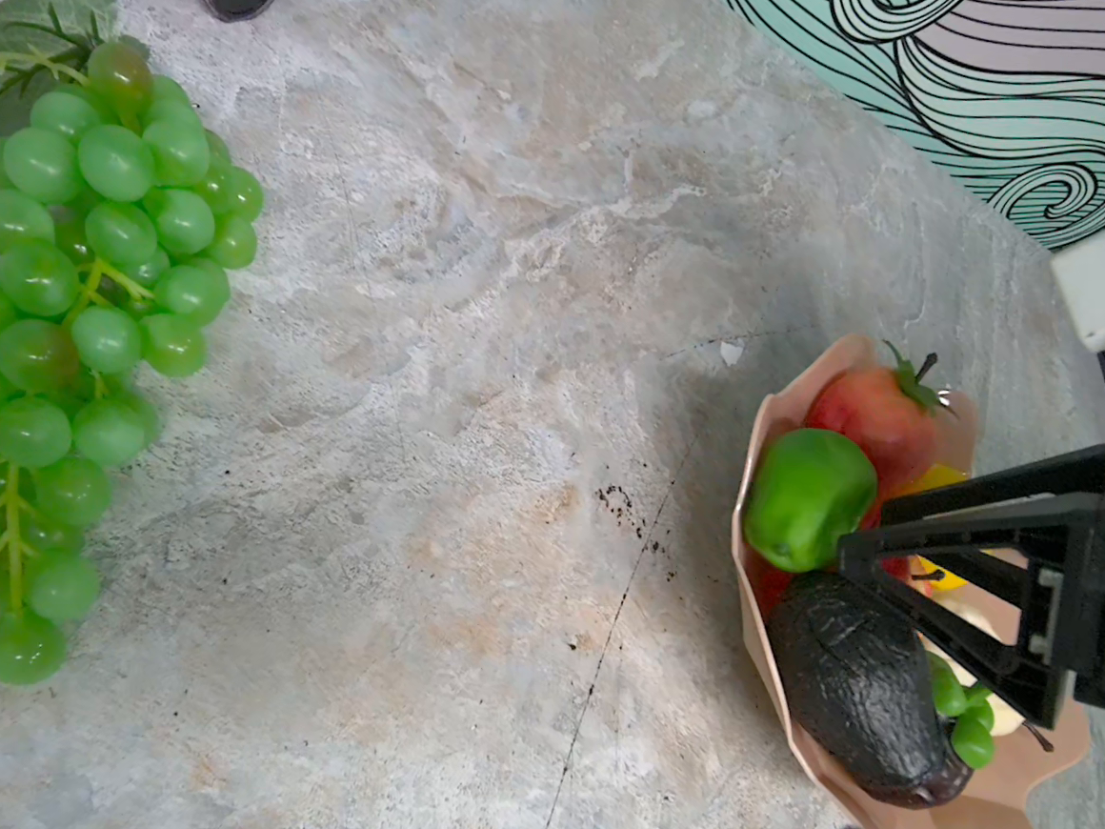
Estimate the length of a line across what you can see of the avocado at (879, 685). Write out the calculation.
Physical span ≈ 5.5 cm
Opposite edges: (795, 719), (929, 666)
Apparent span = √((929 - 795)² + (719 - 666)²) = 144 px
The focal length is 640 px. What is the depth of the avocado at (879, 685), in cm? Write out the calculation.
Distance from the camera = focal length × physical span / apparent span = 640 × 5.5 / 144 = 24.4 cm
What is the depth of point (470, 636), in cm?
25.9
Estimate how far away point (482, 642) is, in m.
0.261
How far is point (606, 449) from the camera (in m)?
0.321
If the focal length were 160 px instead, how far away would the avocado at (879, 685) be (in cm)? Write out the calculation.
Distance from the camera = focal length × physical span / apparent span = 160 × 5.5 / 144 = 6.1 cm
